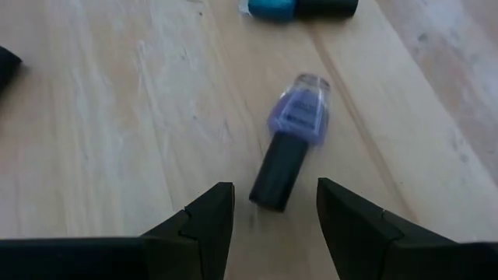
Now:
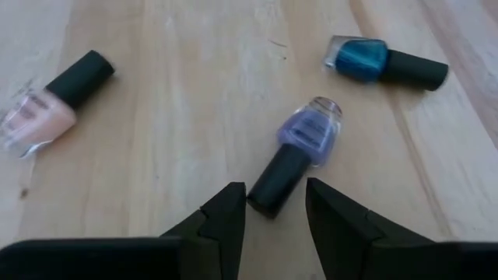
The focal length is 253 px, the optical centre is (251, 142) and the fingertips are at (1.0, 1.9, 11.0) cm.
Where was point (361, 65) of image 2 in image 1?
[274, 4]
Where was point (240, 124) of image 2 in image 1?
[163, 89]
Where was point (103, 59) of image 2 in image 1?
[5, 50]
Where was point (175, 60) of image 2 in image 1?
[87, 36]
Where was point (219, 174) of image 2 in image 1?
[149, 144]
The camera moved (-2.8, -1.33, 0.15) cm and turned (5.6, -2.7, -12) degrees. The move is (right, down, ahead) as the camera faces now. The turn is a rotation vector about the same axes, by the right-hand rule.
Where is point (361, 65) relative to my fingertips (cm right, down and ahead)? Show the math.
Match in image 1: (274, 4)
Lens distortion: small
Corrected for the turn = (274, 4) rotated by (-5.6, 2.7, 12) degrees = (309, 42)
Shift in x = 309 − 361 = -52 px
Pixels from centre = 309 − 251 = 58 px
Depth = (focal length × move right − pixels from centre × move ahead) ÷ shift = (253 × (-2.8) − 58 × 0.15) ÷ (-52) = (-708.4 − 8.7) ÷ (-52) = -717.1 ÷ (-52) = 13.8 cm
Right of the camera = (x − centre x) × depth ÷ focal length = (361 − 251) × 13.8 ÷ 253 = 6.0 cm
Down from the camera = (y − centre y) × depth ÷ focal length = (65 − 142) × 13.8 ÷ 253 = -4.2 cm
From the fingertips = (right, down, depth) − fingertips = (6.0, -4.2, 13.8) − (1.0, 1.9, 11.0) = (5.0, -6.1, 2.8) cm
Between the fingers? no
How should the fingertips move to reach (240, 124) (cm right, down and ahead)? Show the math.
Match in image 1: (163, 89)
Lens distortion: small
Corrected for the turn = (163, 89) rotated by (-5.6, 2.7, 12) degrees = (187, 100)
Shift in x = 187 − 240 = -53 px
Pixels from centre = 187 − 251 = -64 px
Depth = (focal length × move right − pixels from centre × move ahead) ÷ shift = (253 × (-2.8) − (-64) × 0.15) ÷ (-53) = (-708.4 − (-9.6)) ÷ (-53) = -698.8 ÷ (-53) = 13.2 cm
Right of the camera = (x − centre x) × depth ÷ focal length = (240 − 251) × 13.2 ÷ 253 = -0.6 cm
Down from the camera = (y − centre y) × depth ÷ focal length = (124 − 142) × 13.2 ÷ 253 = -0.9 cm
From the fingertips = (right, down, depth) − fingertips = (-0.6, -0.9, 13.2) − (1.0, 1.9, 11.0) = (-1.6, -2.8, 2.2) cm
Between the fingers? no
